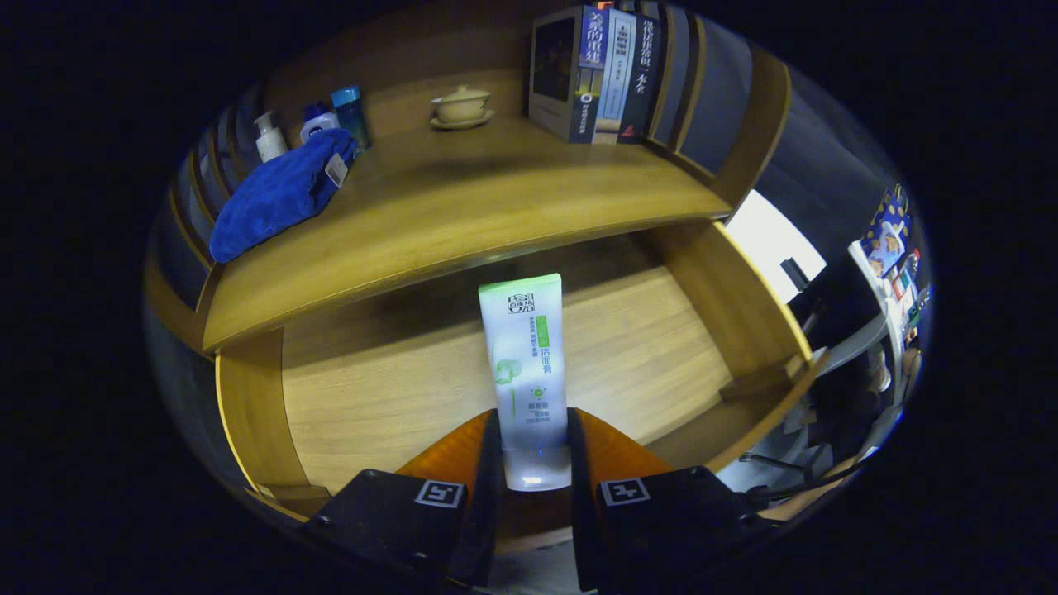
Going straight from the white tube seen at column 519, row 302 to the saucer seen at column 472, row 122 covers 13.2 inches.
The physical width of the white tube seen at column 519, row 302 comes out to 1.3 inches.
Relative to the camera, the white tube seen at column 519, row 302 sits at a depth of 5.1 inches.
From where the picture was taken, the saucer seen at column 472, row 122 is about 11.0 inches away.
